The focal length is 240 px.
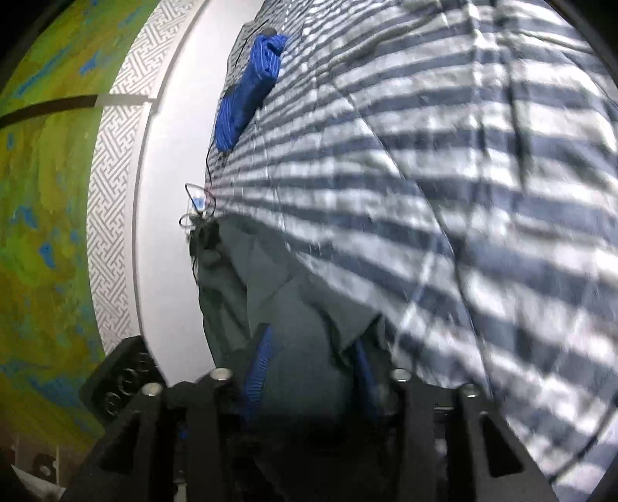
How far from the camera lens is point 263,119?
0.248 m

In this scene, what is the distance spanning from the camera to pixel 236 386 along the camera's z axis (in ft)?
0.243

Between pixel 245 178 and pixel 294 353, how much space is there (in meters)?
0.254

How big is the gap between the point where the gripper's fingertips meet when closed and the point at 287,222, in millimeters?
94

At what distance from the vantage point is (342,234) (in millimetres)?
132

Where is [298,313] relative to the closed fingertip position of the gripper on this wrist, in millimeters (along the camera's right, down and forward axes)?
(-7, -11, 3)

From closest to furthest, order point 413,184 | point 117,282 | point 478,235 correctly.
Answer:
point 478,235 → point 413,184 → point 117,282

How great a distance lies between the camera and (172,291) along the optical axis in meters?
0.697

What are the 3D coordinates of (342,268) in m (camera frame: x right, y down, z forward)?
(0.018, 0.001, 0.132)

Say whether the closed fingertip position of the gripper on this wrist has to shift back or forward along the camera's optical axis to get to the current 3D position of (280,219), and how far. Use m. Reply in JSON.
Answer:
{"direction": "forward", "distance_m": 0.068}

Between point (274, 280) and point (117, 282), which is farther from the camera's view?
point (117, 282)

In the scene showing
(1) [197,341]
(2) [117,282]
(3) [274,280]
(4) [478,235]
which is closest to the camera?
(4) [478,235]

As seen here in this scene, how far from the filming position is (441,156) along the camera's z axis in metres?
0.077

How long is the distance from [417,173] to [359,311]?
0.069m

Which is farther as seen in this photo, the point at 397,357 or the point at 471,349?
the point at 397,357

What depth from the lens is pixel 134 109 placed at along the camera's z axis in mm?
444

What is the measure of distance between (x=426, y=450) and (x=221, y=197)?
1.569 ft

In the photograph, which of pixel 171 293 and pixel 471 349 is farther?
pixel 171 293

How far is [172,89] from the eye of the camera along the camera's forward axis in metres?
0.519

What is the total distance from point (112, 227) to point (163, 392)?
0.703 m

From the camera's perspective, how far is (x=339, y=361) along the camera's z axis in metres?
0.112

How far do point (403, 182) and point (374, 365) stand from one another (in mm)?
78

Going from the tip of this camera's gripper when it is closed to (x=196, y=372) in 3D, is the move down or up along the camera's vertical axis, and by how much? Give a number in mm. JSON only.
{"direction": "down", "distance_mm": 378}

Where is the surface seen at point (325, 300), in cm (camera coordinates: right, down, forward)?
(0.9, 1.8, 13.0)

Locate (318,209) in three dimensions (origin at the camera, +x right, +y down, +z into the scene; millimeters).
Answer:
(6, -37, 151)

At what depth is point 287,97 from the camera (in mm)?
194

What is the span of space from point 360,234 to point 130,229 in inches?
27.82
